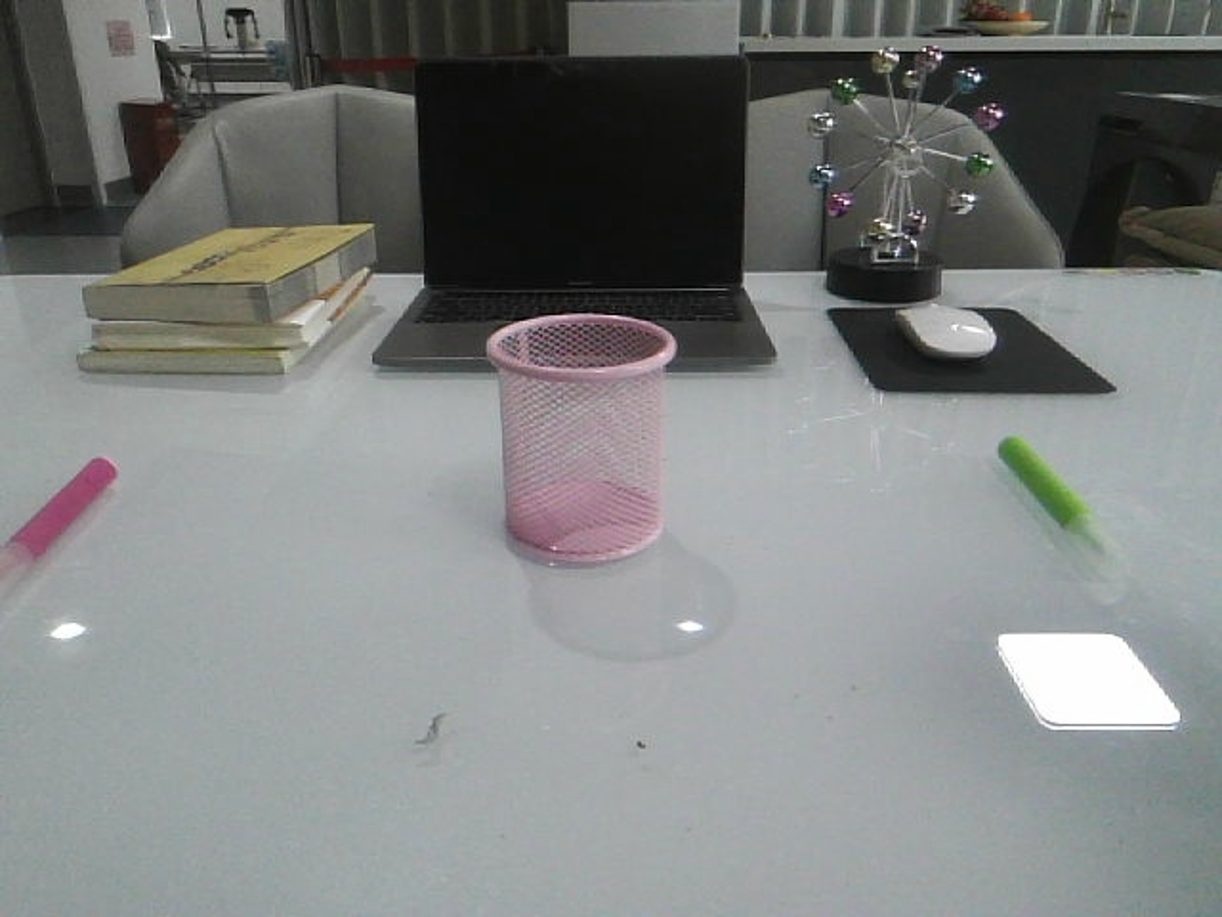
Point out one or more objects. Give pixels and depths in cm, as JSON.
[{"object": "pink highlighter pen", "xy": [98, 474], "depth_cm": 51.3}, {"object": "pink mesh pen holder", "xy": [583, 390], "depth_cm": 41.3}, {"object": "white computer mouse", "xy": [934, 329], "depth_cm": 70.6}, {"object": "olive cushion seat", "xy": [1192, 234], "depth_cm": 156.1}, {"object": "middle white book", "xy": [291, 331], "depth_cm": 69.7}, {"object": "ferris wheel desk toy", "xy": [883, 262], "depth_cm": 87.7}]
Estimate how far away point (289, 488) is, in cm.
53.4
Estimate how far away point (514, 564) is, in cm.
45.8
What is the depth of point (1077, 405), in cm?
63.3
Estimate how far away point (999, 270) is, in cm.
103.2
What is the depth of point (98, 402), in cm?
65.5
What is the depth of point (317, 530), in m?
0.49
